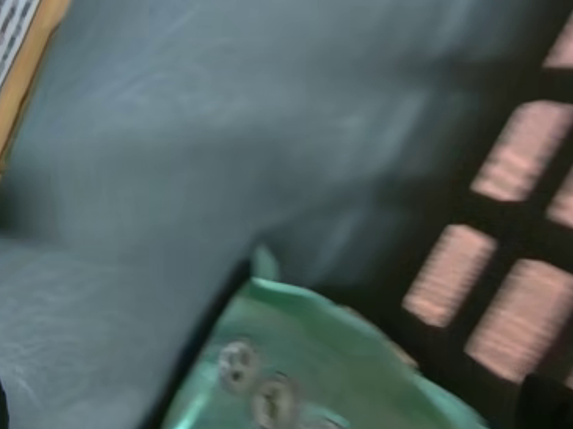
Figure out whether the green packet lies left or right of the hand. right
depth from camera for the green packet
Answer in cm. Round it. 12 centimeters
